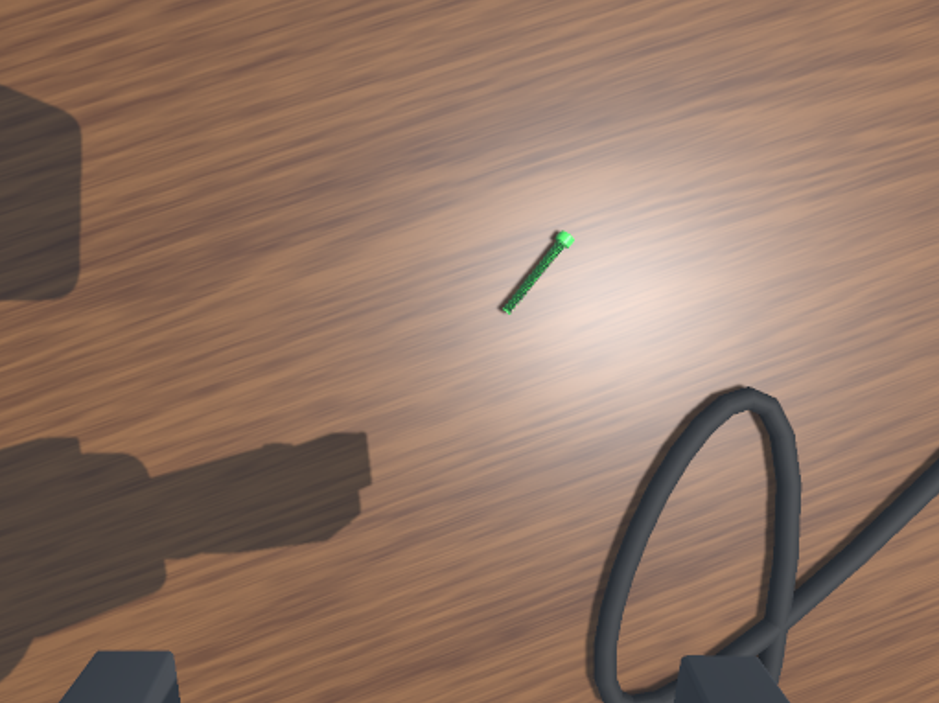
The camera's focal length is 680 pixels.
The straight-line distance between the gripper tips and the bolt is 13.0 cm.
